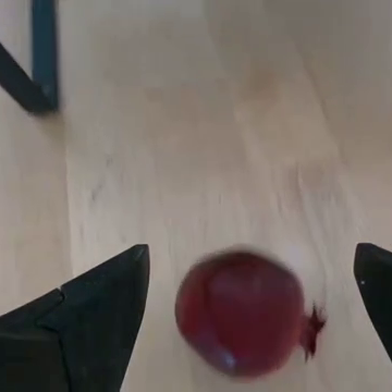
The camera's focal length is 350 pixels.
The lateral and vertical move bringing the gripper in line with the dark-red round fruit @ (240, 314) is 3 millimetres to the left and 21 millimetres down.
